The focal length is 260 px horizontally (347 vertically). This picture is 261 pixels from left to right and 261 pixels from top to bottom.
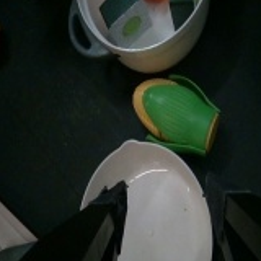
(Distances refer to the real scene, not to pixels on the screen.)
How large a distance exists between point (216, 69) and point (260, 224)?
6.14 inches

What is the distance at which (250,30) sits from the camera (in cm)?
21.9

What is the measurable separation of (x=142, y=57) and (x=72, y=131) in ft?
0.315

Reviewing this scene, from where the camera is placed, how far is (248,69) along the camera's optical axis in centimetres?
21.3

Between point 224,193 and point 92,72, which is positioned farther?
point 92,72

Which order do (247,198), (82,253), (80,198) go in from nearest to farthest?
(82,253)
(247,198)
(80,198)

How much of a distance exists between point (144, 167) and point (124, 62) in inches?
2.74

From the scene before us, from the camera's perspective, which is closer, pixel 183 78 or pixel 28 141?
pixel 183 78

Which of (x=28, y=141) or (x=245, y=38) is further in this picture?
(x=28, y=141)

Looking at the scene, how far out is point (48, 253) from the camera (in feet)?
0.262

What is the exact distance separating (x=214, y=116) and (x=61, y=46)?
17.3cm

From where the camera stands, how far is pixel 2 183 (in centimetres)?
27.8

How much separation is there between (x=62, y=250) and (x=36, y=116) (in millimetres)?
213

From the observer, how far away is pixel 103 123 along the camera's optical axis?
0.818 feet

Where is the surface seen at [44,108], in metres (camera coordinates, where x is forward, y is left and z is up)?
(0.275, 0.088, 0.017)

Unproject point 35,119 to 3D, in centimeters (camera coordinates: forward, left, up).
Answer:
(27.7, 9.9, 0.8)

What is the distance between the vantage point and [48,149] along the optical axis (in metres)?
0.265

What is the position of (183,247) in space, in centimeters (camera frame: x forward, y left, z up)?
(20.1, -4.3, -7.1)

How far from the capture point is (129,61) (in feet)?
0.710

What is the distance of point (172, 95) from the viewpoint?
20.7 cm

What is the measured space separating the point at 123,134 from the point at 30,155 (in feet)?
0.335

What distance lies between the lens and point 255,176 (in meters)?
0.196

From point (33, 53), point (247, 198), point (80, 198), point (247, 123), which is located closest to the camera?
point (247, 198)
